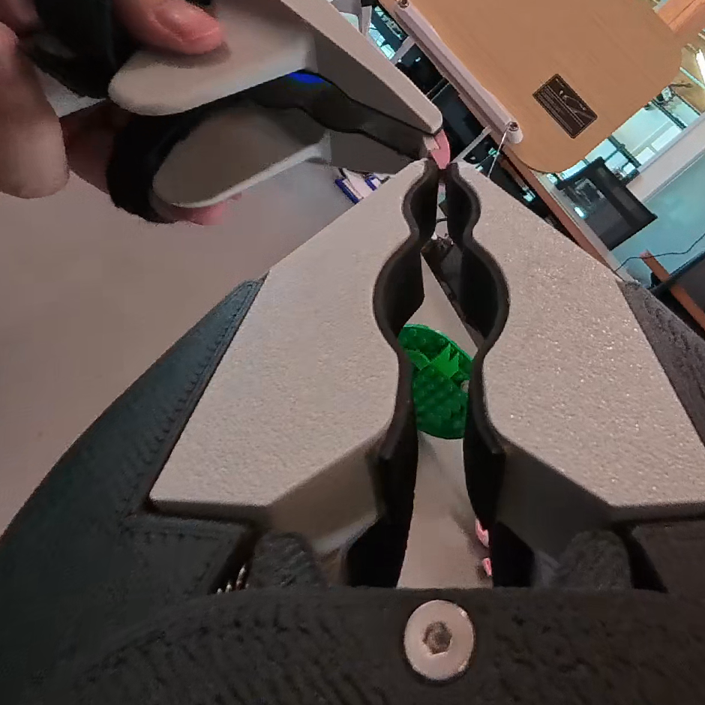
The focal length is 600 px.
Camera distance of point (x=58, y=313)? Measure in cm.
26 cm
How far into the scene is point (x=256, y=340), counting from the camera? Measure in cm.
9 cm
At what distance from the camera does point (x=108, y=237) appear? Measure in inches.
12 in
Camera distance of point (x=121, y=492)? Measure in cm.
8 cm
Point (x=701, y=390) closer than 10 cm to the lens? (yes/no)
yes
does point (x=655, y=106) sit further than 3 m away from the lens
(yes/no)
yes
